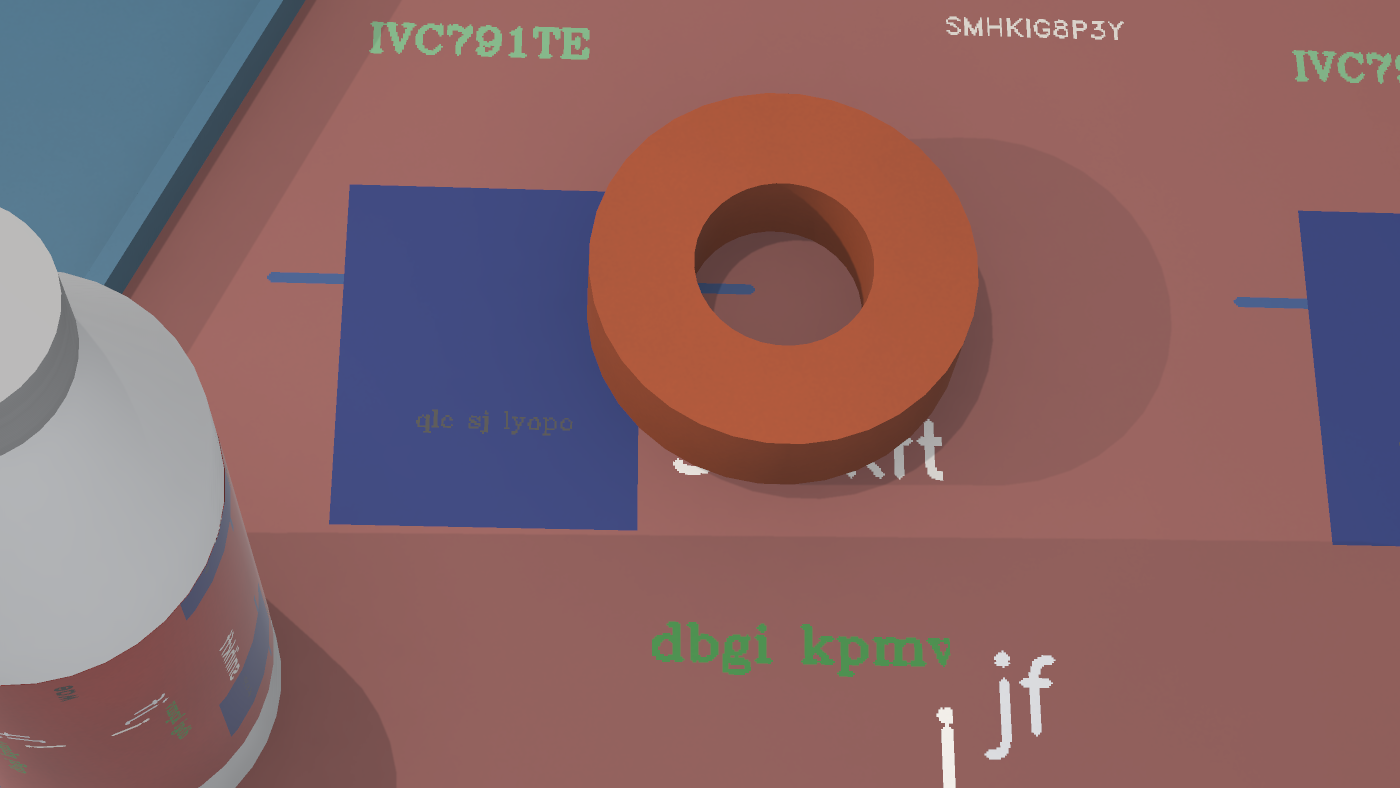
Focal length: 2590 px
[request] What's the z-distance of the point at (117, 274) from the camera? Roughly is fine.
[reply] 18 in
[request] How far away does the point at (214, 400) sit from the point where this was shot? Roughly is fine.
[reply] 18 in
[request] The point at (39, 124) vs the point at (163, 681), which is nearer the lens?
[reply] The point at (163, 681)
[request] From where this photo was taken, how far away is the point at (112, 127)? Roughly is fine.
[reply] 19 in
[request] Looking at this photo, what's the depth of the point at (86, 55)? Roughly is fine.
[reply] 19 in
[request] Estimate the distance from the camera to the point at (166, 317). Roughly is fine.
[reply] 18 in
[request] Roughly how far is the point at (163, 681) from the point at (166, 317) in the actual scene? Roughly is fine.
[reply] 4 in
